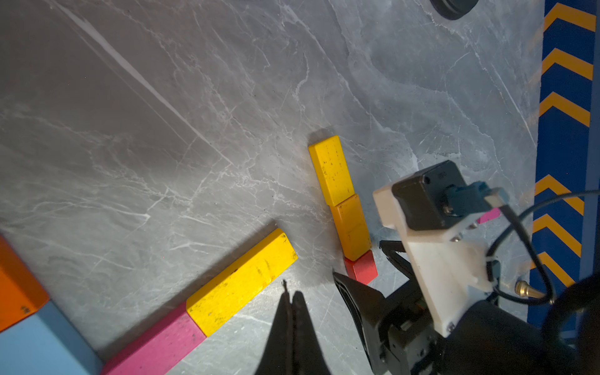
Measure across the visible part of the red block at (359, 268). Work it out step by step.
Real size: about 3.4 cm
Endpoints: (347, 272), (375, 265)
Size in pixels = sqrt((375 - 347)^2 + (272 - 265)^2) = 29 px
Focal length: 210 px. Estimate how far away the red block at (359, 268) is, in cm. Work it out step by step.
Depth = focal length * real size / size in pixels = 210 * 3.4 / 29 = 24.6 cm
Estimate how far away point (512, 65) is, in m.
0.363
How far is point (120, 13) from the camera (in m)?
0.139
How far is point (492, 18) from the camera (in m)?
0.328
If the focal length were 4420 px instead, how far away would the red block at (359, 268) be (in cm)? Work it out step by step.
Depth = focal length * real size / size in pixels = 4420 * 3.4 / 29 = 518.2 cm
